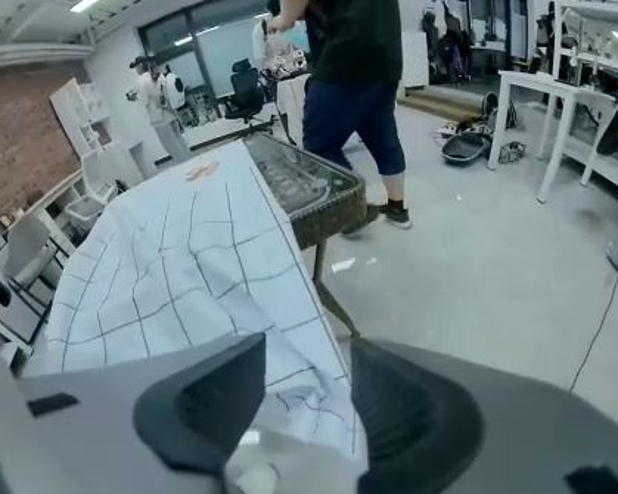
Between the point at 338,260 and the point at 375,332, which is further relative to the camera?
the point at 338,260

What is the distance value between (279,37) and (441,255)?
220.4 cm

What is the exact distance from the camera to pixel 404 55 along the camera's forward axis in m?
2.94

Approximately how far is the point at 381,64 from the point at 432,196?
3.257ft

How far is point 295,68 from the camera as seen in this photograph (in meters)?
1.63

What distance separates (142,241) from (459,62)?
5402 mm

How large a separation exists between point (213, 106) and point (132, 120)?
5.107 feet

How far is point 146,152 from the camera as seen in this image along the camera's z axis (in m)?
3.46

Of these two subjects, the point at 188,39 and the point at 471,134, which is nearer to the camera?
the point at 471,134

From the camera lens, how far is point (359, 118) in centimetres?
75.9

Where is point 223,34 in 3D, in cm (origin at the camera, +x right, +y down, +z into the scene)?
(-150.4, -370.2, 278.8)

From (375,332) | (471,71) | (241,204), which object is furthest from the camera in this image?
(471,71)

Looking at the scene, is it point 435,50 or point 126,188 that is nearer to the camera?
point 126,188

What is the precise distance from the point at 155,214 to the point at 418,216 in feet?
4.22

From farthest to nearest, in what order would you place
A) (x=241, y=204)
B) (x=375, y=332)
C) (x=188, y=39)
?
(x=188, y=39), (x=375, y=332), (x=241, y=204)

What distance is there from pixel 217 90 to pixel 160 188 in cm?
410.8

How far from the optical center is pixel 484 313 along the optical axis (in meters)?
0.78

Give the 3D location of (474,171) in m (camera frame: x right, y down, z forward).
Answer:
(1.304, -0.575, 1.461)

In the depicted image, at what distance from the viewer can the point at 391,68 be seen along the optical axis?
614mm

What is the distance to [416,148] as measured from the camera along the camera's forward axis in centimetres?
190.1

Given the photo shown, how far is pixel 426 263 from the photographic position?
1015mm

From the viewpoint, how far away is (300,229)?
337mm

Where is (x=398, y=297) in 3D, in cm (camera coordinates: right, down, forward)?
(39.3, 22.3, 93.2)
